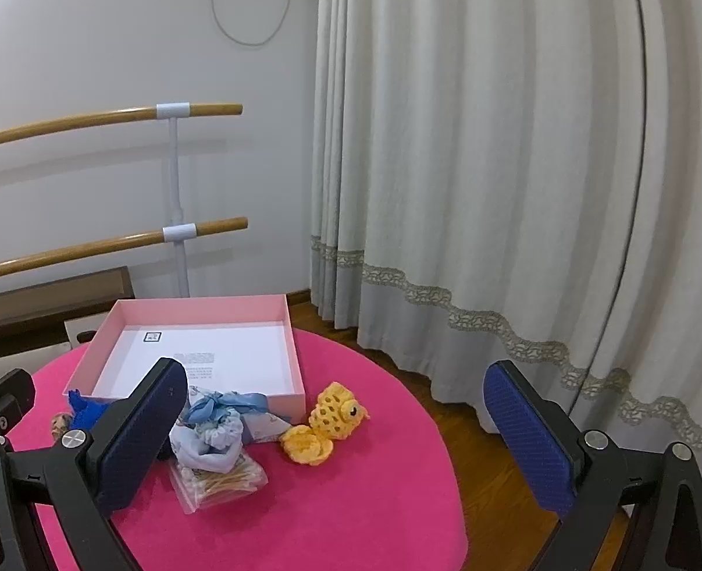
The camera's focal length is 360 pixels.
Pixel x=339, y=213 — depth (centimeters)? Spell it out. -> One hundred forty-one centimetres
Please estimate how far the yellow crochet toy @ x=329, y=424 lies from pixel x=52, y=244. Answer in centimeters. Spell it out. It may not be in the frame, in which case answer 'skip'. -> One hundred forty-two centimetres
